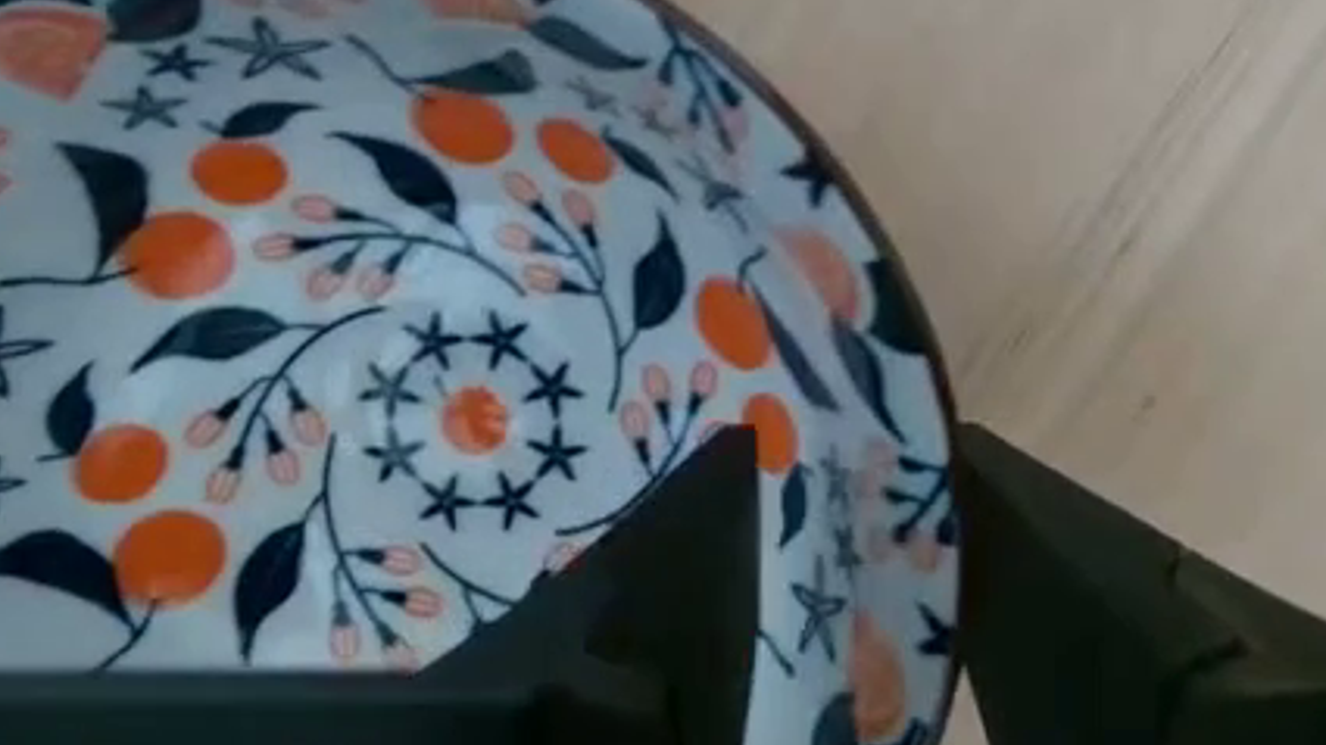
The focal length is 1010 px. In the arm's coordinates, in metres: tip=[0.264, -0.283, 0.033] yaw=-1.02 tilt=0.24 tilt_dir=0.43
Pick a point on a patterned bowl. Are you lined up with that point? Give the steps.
Patterned bowl: at (307, 235)
Spot straight below the gripper: (857, 479)
Error right in the image ≈ -0.066 m
Error up in the image ≈ 0.026 m
Image right, in the arm's axes = (cos(yaw), sin(yaw)) = (cos(-1.02), sin(-1.02)) = (0.523, -0.852)
Image up, in the arm's axes = (-sin(yaw), cos(yaw)) = (0.852, 0.523)
Move = error right · image right + error up · image up = -0.066 · (0.523, -0.852) + 0.026 · (0.852, 0.523) = (-0.012, 0.070) m
Target = tip + move = (0.264, -0.283) + (-0.012, 0.070) = (0.252, -0.213) m
Distance to move = √((-0.012)² + 0.070²) = 0.071 m
Lined up (within 0.02 m)? 0.071 ≥ 0.02, so no
